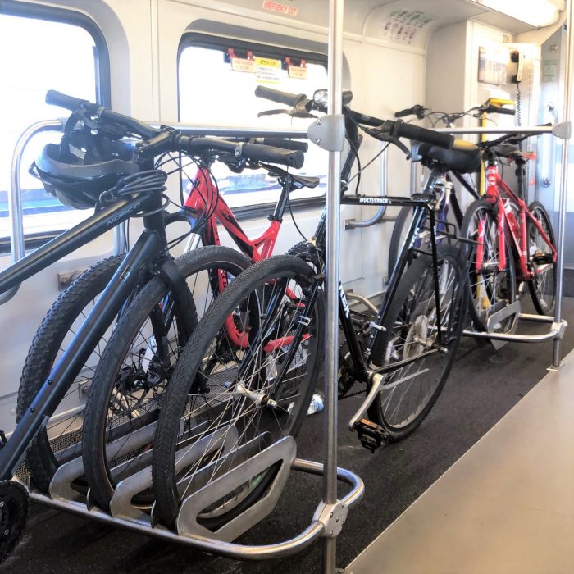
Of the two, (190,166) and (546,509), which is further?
(190,166)

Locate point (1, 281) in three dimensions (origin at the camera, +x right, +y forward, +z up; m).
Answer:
(-0.70, 1.53, 0.01)

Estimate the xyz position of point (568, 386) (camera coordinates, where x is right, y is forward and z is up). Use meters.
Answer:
(1.48, 3.28, -0.52)

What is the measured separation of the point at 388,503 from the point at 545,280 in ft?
10.0

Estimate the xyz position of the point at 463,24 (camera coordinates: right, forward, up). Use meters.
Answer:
(1.30, 4.59, 1.94)

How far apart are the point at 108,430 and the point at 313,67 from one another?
9.29 ft

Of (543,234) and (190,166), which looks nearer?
(190,166)

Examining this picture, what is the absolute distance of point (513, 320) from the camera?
3938 mm

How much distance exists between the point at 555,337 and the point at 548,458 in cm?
107

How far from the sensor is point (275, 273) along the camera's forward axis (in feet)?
6.43

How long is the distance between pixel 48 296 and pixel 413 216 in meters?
1.53

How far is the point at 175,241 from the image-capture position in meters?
2.03

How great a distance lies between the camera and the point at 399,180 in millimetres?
4684

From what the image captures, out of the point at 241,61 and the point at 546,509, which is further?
the point at 241,61

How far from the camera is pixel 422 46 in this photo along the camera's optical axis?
185 inches

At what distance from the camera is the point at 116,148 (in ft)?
6.01

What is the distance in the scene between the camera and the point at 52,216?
2.71 m

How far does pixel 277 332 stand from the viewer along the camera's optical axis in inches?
88.5

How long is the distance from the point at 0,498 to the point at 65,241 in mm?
672

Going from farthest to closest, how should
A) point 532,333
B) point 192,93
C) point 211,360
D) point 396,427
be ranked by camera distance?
point 532,333
point 192,93
point 396,427
point 211,360

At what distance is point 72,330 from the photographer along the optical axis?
2510 mm

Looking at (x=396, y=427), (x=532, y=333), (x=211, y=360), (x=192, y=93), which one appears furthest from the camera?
(x=532, y=333)

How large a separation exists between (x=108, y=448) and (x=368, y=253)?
281 centimetres
